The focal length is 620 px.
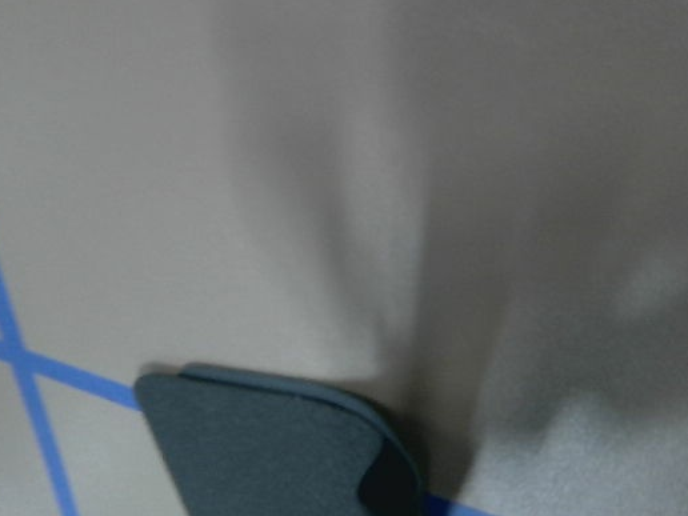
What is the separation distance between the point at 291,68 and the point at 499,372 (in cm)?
7.6

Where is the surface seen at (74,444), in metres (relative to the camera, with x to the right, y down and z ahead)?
(-0.097, 0.067, 0.221)

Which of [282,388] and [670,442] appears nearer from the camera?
[670,442]

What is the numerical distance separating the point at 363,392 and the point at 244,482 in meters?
0.06

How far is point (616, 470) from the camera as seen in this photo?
13.3cm

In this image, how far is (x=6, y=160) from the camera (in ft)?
0.52

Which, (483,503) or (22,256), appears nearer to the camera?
(483,503)

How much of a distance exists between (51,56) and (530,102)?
10.2 centimetres

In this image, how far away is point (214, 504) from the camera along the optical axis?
193 mm

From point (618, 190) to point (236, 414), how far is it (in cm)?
11.4

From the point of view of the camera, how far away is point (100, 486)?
229mm

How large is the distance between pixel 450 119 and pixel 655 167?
0.03 m

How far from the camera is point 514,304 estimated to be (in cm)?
12.2

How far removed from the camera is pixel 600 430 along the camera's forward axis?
12.9 cm

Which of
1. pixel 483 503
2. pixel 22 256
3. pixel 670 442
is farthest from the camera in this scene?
pixel 22 256

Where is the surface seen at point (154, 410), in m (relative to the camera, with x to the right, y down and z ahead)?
(-0.057, 0.045, 0.184)

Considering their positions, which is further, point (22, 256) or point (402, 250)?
point (22, 256)

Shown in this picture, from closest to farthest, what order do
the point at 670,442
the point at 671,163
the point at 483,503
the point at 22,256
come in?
1. the point at 671,163
2. the point at 670,442
3. the point at 483,503
4. the point at 22,256

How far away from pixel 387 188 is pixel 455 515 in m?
0.09

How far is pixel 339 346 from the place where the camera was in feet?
0.48

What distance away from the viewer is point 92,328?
0.18m

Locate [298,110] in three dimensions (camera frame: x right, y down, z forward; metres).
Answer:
(-0.009, -0.028, 0.118)

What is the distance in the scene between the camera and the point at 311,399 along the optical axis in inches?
6.13
